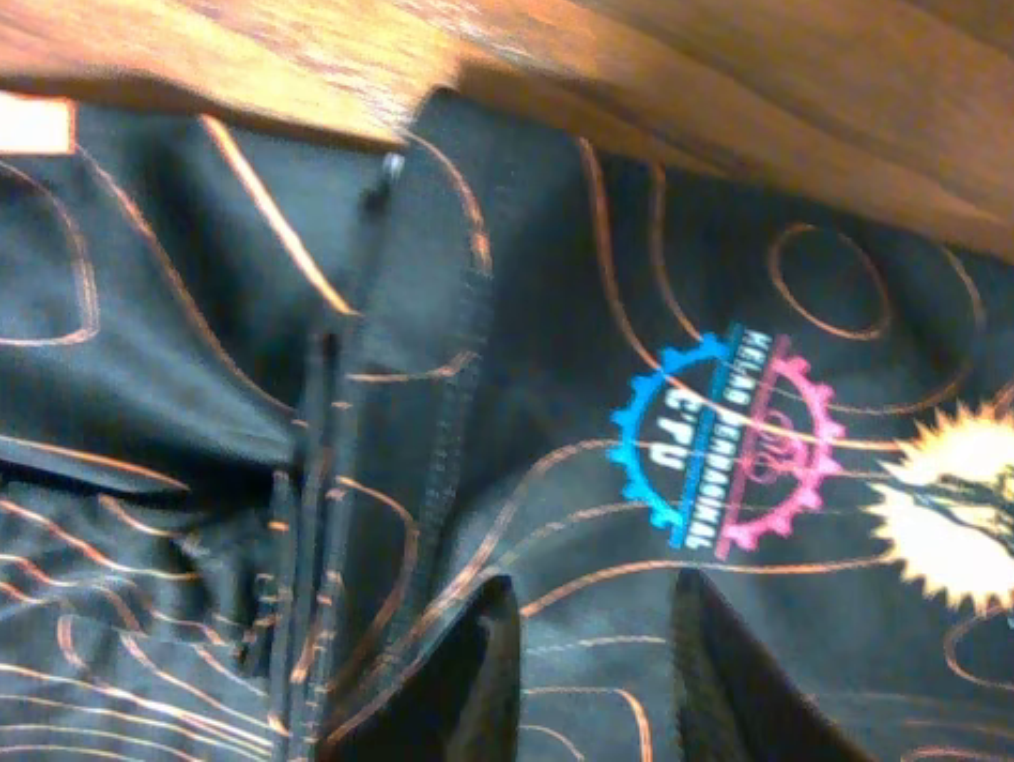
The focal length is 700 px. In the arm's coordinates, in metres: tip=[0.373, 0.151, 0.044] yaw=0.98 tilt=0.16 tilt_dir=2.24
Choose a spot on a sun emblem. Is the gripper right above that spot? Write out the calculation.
Sun emblem: at (978, 512)
Going straight down, the gripper lands at: (580, 497)
Error right in the image ~ 0.079 m
Error up in the image ~ -0.005 m
Image right, in the arm's axes = (cos(yaw), sin(yaw)) = (cos(0.98), sin(0.98)) = (0.557, 0.830)
Image up, in the arm's axes = (-sin(yaw), cos(yaw)) = (-0.830, 0.557)
Move = error right * image right + error up * image up = 0.079 * (0.557, 0.830) + (-0.005) * (-0.830, 0.557) = (0.048, 0.063) m
Target = tip + move = (0.373, 0.151) + (0.048, 0.063) = (0.421, 0.214) m
Length of the move = sqrt(0.048**2 + 0.063**2) = 0.079 m
Lined up (within 0.02 m)? 0.079 >= 0.02, so no
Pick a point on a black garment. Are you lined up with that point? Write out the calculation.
Black garment: at (336, 465)
Going straight down, the gripper lands at: (580, 497)
Error right in the image ~ -0.045 m
Error up in the image ~ 0.008 m
Image right, in the arm's axes = (cos(yaw), sin(yaw)) = (cos(0.98), sin(0.98)) = (0.557, 0.830)
Image up, in the arm's axes = (-sin(yaw), cos(yaw)) = (-0.830, 0.557)
Move = error right * image right + error up * image up = -0.045 * (0.557, 0.830) + 0.008 * (-0.830, 0.557) = (-0.032, -0.033) m
Target = tip + move = (0.373, 0.151) + (-0.032, -0.033) = (0.341, 0.118) m
Length of the move = sqrt((-0.032)**2 + (-0.033)**2) = 0.046 m
Lined up (within 0.02 m)? 0.046 >= 0.02, so no
